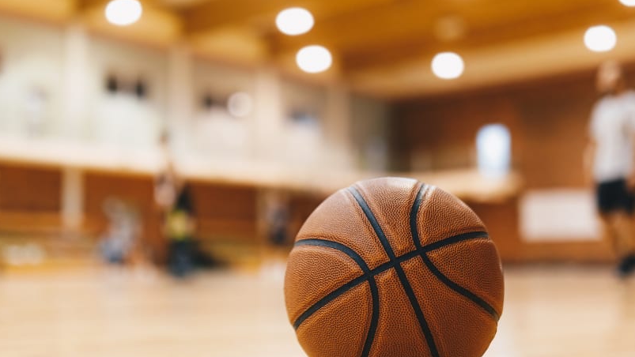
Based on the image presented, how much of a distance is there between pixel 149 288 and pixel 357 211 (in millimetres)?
7375

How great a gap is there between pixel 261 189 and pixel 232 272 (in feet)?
14.1

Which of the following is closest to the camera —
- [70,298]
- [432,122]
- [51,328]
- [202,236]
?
[51,328]

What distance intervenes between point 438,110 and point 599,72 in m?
5.14

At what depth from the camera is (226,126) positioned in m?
19.9

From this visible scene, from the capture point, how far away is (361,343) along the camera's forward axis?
1761 mm

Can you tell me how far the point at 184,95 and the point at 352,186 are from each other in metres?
17.5

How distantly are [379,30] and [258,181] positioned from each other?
16.5ft

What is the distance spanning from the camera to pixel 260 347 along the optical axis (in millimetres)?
3036

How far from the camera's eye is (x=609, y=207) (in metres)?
8.62

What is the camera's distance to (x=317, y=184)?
21.6 meters

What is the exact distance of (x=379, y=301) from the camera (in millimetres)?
1744

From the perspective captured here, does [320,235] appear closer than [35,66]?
Yes

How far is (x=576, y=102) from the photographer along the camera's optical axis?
21.9 metres

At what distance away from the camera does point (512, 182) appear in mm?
22794

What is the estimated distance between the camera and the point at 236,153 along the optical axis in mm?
20027

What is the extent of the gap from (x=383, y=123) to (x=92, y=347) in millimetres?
22290

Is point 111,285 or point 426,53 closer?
point 111,285

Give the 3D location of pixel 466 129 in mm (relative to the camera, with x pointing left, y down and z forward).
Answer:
(-4488, -1470, 24029)

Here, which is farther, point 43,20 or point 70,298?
point 43,20

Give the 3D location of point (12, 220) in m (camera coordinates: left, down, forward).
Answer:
(6.43, 0.89, 16.25)

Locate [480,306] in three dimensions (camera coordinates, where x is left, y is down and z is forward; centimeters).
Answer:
(-37, 29, 182)

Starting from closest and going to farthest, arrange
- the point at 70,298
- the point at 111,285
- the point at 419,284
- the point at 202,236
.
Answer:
1. the point at 419,284
2. the point at 70,298
3. the point at 111,285
4. the point at 202,236
